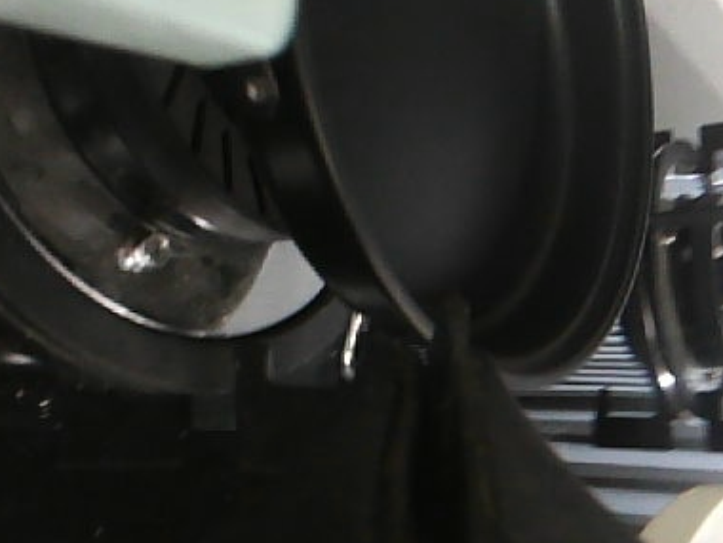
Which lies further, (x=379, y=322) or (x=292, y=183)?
(x=379, y=322)

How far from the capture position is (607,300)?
24.4 centimetres

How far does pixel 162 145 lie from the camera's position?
0.651 feet

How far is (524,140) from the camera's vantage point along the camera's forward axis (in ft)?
0.884

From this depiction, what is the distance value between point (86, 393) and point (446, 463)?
139mm

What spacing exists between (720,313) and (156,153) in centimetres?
43.5

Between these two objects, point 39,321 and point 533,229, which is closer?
point 39,321

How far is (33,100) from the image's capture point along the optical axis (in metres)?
0.195

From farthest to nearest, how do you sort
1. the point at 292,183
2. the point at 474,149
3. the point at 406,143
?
1. the point at 474,149
2. the point at 406,143
3. the point at 292,183

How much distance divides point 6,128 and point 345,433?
0.125 meters

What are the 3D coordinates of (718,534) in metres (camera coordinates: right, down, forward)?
(0.136, 0.100, 0.357)

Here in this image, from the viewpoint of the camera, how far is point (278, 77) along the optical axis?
14.5cm

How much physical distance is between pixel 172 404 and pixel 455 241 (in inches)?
3.19

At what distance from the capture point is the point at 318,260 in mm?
170

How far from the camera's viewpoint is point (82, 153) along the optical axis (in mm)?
202

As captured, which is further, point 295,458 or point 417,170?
point 417,170

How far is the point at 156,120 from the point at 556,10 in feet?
0.455

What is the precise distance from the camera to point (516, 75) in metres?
0.270

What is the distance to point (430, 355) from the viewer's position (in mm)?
122

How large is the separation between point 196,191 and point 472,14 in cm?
9.9

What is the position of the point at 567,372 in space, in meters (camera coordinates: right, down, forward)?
(0.049, 0.024, 0.220)

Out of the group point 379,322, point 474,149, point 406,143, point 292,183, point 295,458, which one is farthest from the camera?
point 474,149

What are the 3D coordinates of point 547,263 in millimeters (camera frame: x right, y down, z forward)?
(51, -2, 255)
